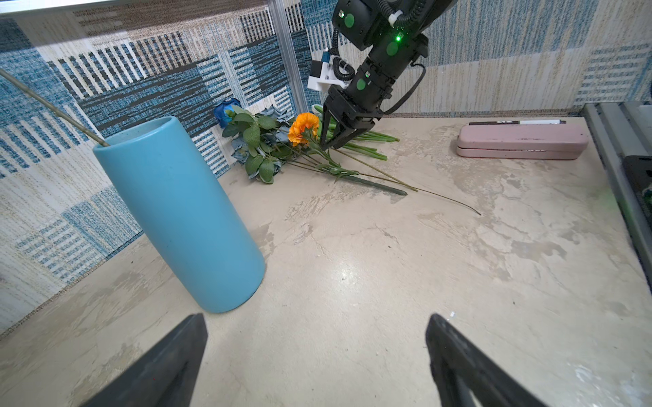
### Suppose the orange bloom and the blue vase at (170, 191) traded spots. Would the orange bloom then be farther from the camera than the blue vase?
no

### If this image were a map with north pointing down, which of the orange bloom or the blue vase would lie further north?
the blue vase

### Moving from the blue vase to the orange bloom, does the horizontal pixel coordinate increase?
yes

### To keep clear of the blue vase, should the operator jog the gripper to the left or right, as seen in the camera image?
right

